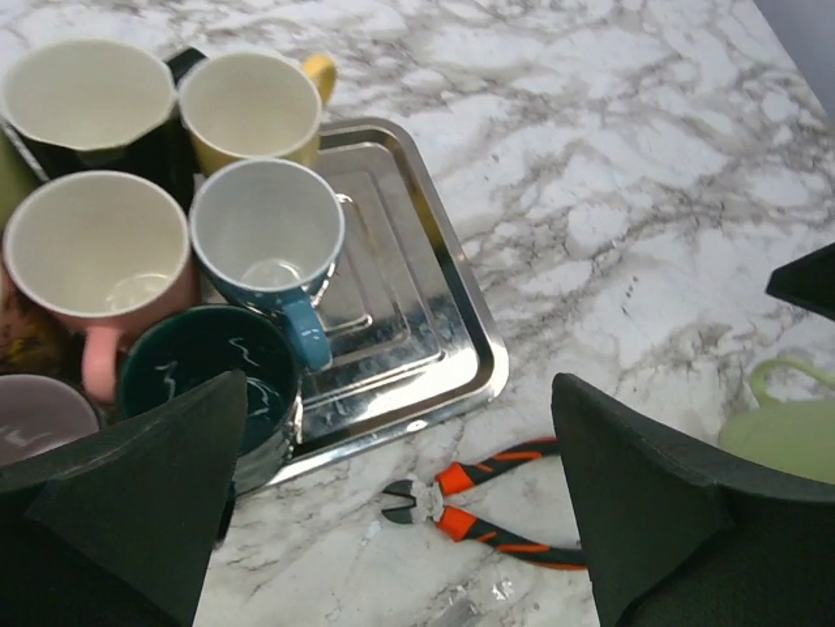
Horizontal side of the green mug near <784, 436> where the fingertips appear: left
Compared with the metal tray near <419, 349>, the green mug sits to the right in the photo.
